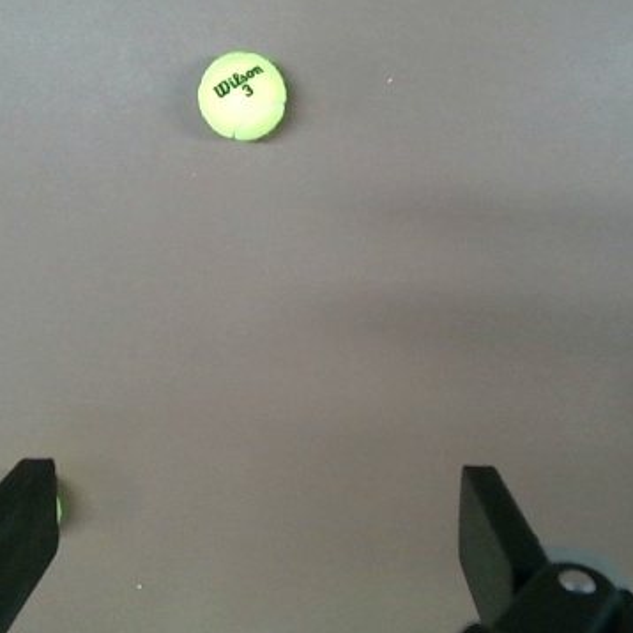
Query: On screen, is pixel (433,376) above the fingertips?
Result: yes
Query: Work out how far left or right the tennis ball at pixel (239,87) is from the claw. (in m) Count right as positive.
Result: -0.038
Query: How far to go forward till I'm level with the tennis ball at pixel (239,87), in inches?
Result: 14.3
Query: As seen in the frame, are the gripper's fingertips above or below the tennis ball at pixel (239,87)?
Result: below
